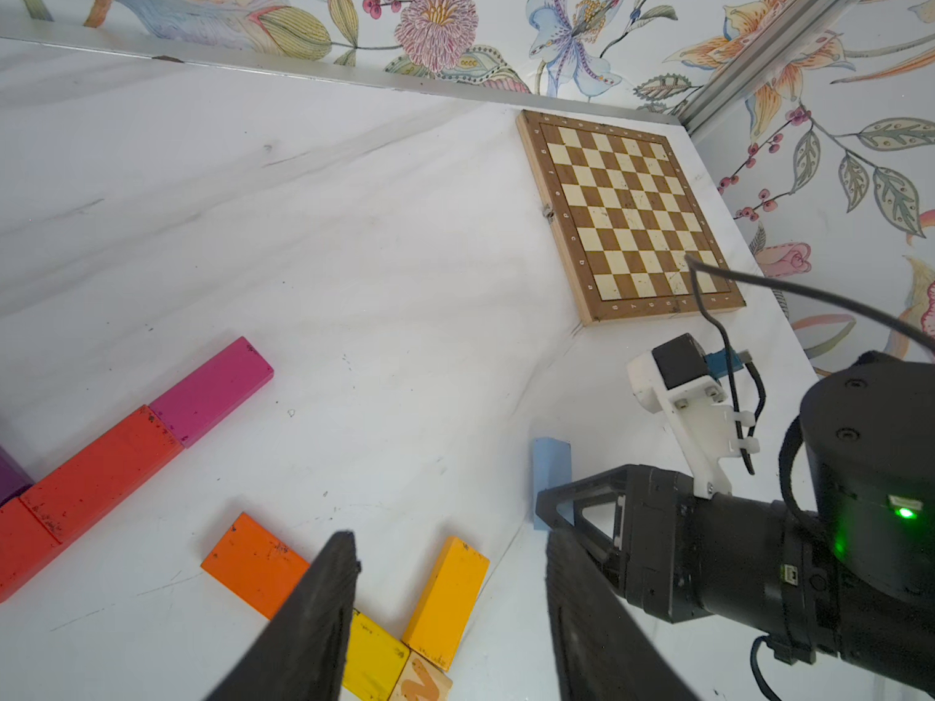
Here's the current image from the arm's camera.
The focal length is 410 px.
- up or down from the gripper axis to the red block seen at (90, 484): down
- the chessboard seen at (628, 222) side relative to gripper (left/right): right
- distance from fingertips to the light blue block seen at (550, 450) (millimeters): 231
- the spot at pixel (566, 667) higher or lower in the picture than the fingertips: lower
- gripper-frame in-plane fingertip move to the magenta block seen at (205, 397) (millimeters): left: 141, then down: 55
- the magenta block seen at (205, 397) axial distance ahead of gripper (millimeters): 131
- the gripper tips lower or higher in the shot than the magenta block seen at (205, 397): lower
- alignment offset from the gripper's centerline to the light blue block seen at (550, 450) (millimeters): right: 73, then down: 132
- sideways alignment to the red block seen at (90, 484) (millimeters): left: 178
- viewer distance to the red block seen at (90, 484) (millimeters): 203
